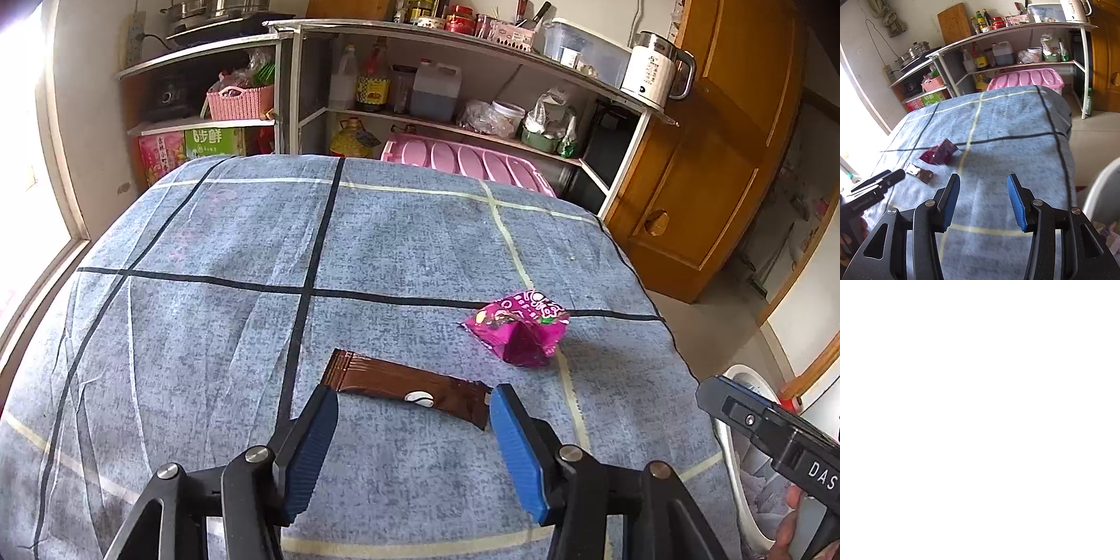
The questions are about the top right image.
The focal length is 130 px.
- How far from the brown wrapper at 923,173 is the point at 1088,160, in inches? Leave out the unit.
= 33.3
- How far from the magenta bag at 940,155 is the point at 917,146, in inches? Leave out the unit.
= 5.9
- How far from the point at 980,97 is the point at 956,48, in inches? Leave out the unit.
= 41.2
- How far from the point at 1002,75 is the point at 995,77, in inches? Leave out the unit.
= 2.6
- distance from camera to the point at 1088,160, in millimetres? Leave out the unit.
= 595
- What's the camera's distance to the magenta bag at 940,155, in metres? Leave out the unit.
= 0.212
